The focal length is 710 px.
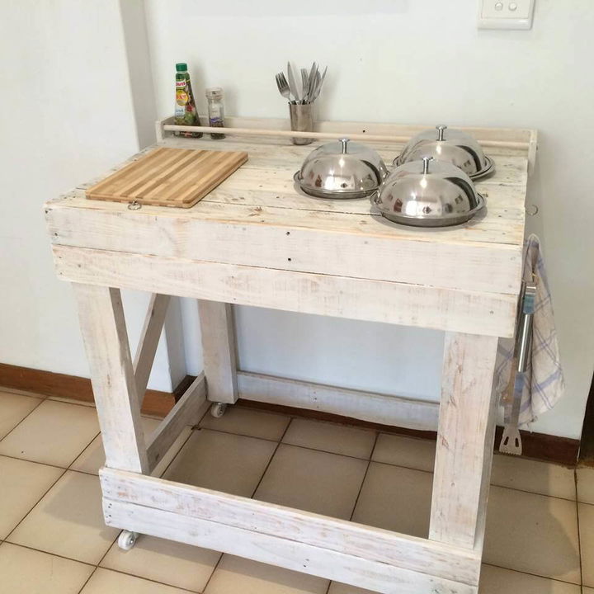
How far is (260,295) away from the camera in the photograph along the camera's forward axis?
1.34m

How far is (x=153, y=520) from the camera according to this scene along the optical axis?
1.69 m

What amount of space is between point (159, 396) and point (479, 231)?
133 centimetres

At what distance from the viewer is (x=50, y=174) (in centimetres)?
197

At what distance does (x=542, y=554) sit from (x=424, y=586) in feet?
1.27

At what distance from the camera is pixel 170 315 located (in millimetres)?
2129

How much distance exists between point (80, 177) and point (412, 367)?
1.07 meters

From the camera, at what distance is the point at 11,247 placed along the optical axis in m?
2.13

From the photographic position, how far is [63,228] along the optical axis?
1412 mm

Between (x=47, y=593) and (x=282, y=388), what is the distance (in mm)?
829

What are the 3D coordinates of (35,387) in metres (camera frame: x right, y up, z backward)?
(-0.87, -0.30, -2.37)

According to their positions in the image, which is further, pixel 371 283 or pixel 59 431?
pixel 59 431

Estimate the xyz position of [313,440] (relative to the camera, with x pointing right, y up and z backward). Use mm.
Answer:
(48, -429, -2115)

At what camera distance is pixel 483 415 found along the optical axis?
1.31 meters

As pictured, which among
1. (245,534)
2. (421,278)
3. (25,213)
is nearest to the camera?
(421,278)

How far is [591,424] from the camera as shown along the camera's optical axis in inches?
85.7

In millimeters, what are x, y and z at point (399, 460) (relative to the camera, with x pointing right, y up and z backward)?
(294, -469, -2021)

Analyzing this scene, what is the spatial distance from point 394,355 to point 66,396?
1107 mm

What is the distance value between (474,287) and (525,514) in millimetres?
913

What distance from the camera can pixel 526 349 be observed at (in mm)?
1426

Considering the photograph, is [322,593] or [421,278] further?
[322,593]

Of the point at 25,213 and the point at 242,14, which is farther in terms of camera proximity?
the point at 25,213

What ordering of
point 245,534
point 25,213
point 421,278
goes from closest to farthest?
point 421,278, point 245,534, point 25,213
